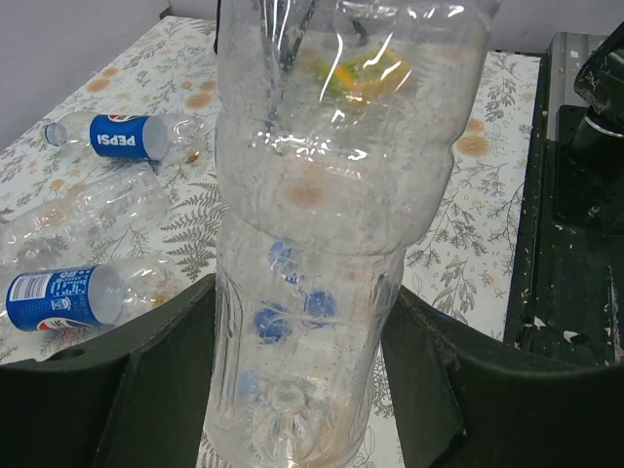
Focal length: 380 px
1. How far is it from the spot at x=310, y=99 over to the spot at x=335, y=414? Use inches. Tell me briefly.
Estimated: 4.3 inches.
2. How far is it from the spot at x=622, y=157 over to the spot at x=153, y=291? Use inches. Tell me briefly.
Estimated: 20.1 inches.
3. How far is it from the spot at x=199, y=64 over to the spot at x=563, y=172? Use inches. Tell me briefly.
Estimated: 22.5 inches.
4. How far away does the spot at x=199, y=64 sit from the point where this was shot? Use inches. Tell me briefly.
25.8 inches from the camera.
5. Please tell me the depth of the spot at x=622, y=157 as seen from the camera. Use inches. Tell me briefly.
The camera is 15.7 inches from the spot at x=622, y=157.
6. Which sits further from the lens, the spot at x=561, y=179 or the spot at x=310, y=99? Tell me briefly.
The spot at x=561, y=179 is deeper.
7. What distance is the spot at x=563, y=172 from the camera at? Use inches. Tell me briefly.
I'd estimate 17.1 inches.
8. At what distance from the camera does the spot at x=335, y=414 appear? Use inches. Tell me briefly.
I'd estimate 5.4 inches.
